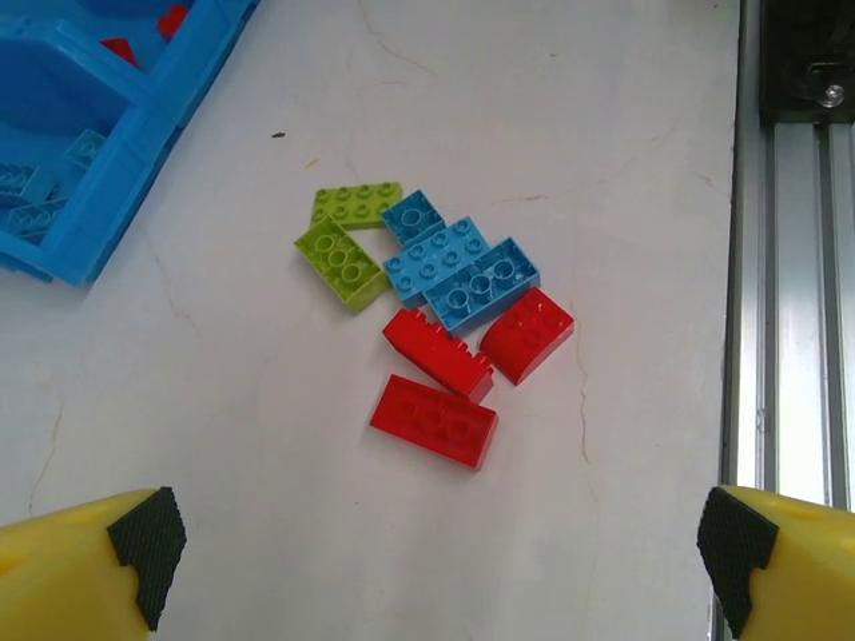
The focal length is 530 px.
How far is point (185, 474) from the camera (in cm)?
32.7
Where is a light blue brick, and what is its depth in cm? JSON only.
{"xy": [414, 219], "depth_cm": 34.5}
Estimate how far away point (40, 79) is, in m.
0.403
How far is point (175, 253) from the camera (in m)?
0.402
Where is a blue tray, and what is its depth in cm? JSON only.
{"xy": [94, 123], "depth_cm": 44.0}
